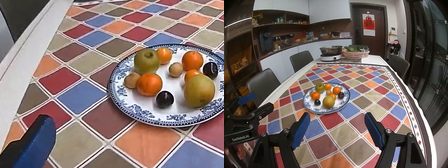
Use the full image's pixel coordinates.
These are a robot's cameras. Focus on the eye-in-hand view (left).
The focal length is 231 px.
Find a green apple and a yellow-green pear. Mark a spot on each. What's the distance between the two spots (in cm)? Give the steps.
Green apple: at (147, 59), depth ~ 39.4 cm
Yellow-green pear: at (199, 89), depth ~ 32.4 cm
Difference across the image ~ 8.6 cm
Depth difference = 39.4 - 32.4 = 7.0 cm
Total distance = sqrt(difference across the image**2 + depth difference**2) = sqrt(8.6**2 + 7.0**2) = 11.1 cm
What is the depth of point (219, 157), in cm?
26.3
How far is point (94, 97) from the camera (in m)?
0.381
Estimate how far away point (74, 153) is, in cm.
28.5
